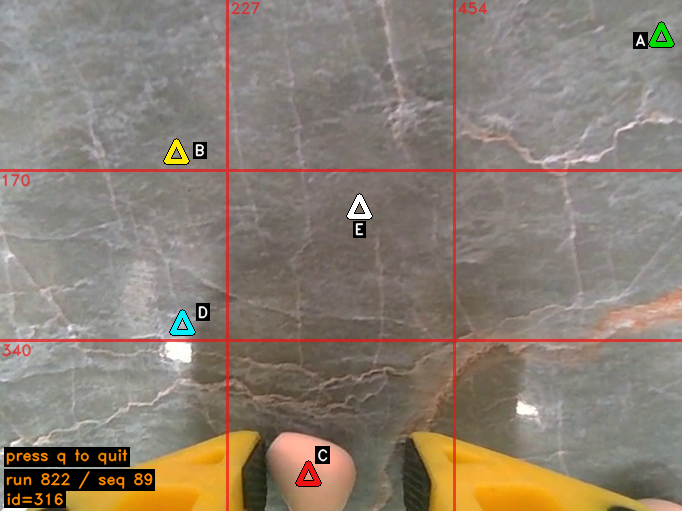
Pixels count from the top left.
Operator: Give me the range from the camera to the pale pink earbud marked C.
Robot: 8.6 cm
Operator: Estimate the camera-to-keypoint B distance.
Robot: 8.1 cm
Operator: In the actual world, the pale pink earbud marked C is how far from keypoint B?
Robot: 6.0 cm
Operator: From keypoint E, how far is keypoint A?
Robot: 5.1 cm
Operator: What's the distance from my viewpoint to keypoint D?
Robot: 8.8 cm
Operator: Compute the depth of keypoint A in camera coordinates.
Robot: 7.3 cm
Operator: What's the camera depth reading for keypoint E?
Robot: 8.1 cm
